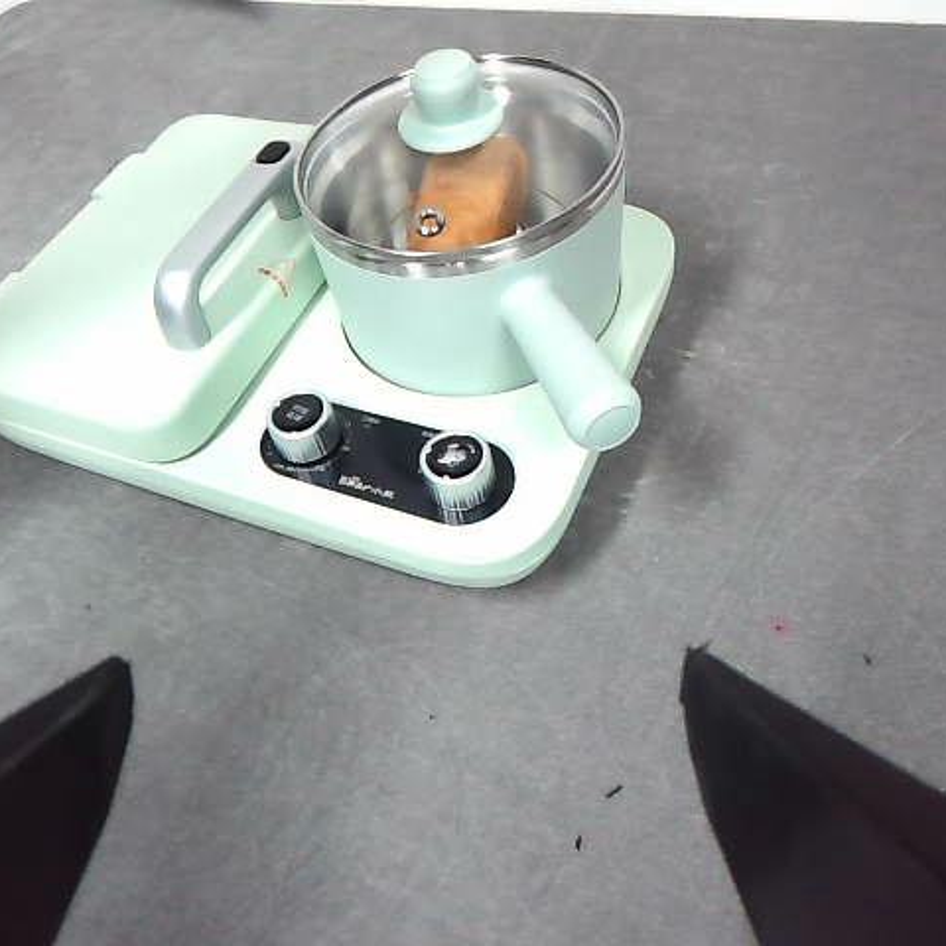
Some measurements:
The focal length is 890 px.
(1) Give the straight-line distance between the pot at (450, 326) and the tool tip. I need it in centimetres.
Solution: 30.2 cm
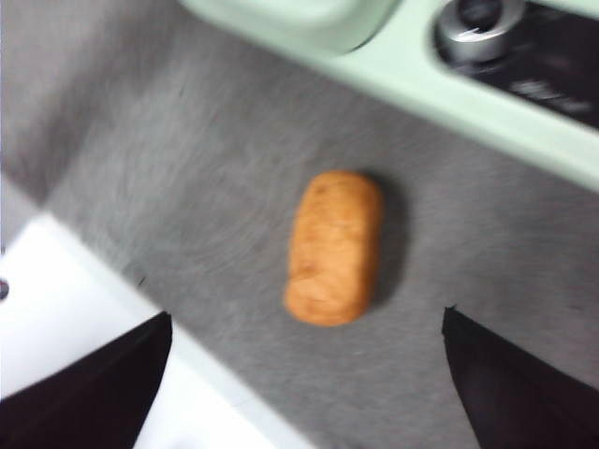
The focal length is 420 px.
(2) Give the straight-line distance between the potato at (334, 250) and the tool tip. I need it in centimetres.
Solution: 10.7 cm
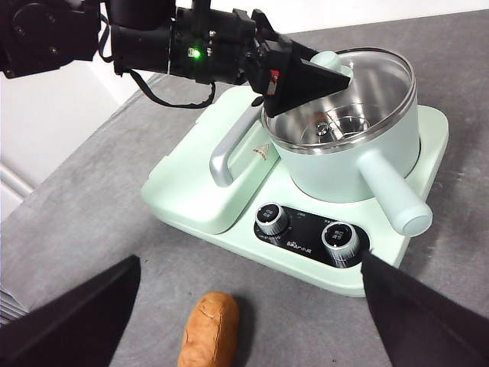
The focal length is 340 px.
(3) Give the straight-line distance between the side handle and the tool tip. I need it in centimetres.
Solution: 19.2 cm
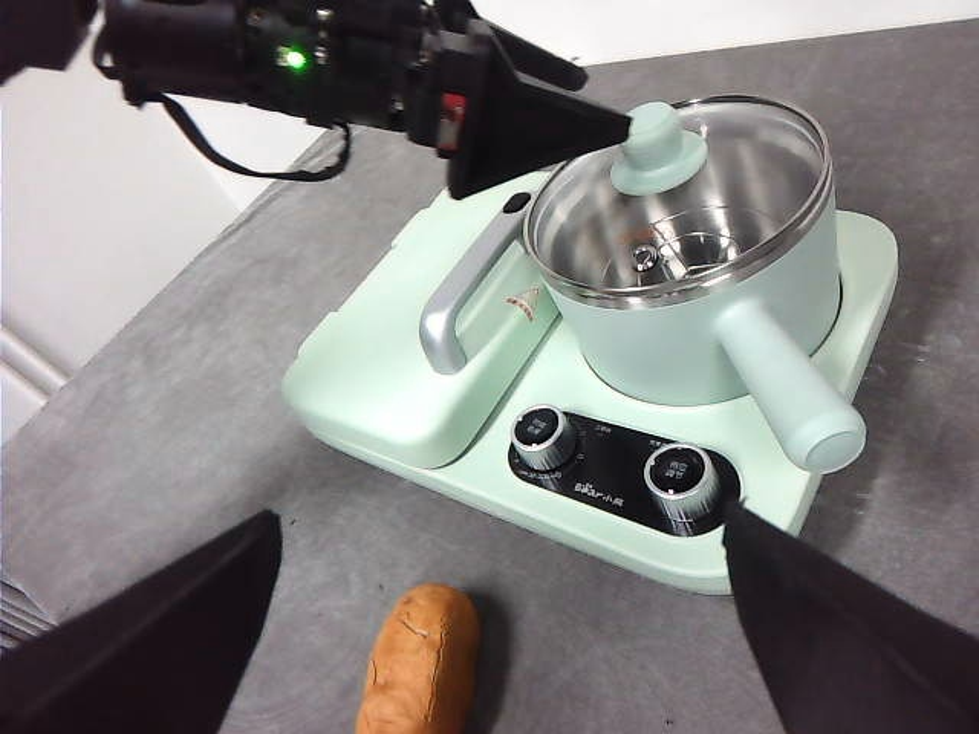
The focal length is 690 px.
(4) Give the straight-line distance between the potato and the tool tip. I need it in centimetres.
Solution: 26.2 cm
